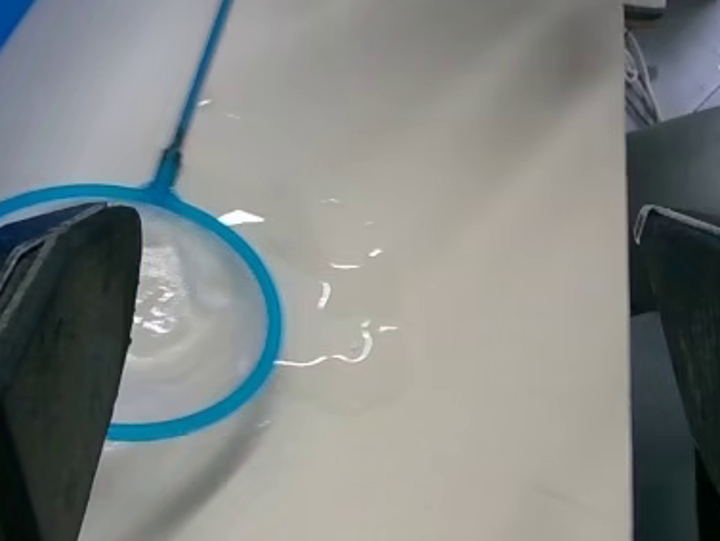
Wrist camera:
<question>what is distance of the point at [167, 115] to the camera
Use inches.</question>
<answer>It's 7.7 in away.</answer>
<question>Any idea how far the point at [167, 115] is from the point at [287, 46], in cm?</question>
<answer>roughly 4.3 cm</answer>
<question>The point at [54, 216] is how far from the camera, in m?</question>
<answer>I'd estimate 0.082 m.</answer>
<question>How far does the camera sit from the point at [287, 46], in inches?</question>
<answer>It's roughly 8.5 in from the lens.</answer>
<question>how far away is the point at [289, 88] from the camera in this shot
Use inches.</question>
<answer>Roughly 8.2 in from the viewpoint.</answer>
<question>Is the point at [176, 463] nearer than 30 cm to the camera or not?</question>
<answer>Yes</answer>
